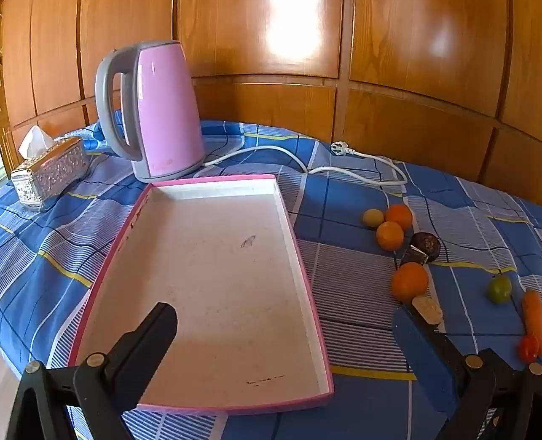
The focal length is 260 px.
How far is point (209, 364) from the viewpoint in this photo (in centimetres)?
16.6

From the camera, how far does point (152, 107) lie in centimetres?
34.1

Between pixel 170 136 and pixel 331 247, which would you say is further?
pixel 170 136

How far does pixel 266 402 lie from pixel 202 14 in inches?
25.87

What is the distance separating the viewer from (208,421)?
5.16 inches

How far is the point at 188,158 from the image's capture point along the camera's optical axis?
0.416 m

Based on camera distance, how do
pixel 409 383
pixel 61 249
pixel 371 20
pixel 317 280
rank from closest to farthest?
1. pixel 409 383
2. pixel 317 280
3. pixel 61 249
4. pixel 371 20

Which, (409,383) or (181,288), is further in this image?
(181,288)

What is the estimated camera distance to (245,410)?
0.120 meters

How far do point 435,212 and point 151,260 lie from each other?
402 mm

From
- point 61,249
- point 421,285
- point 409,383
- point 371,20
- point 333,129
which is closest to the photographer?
point 409,383

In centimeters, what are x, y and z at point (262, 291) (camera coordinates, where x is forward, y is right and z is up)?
(22.6, -0.8, -6.4)

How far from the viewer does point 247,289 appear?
0.228m

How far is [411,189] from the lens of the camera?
15.60 inches

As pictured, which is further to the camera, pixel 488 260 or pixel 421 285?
pixel 488 260

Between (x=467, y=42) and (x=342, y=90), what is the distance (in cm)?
31.7

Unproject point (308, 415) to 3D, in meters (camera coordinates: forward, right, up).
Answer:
(0.135, 0.023, -0.131)

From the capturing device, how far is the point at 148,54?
0.298 metres

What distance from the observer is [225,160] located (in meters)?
0.465

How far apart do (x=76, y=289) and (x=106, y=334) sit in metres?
0.079

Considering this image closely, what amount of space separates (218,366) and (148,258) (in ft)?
0.479

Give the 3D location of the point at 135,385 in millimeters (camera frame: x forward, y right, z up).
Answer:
(64, -46, -53)

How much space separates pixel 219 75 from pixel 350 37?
0.289 metres
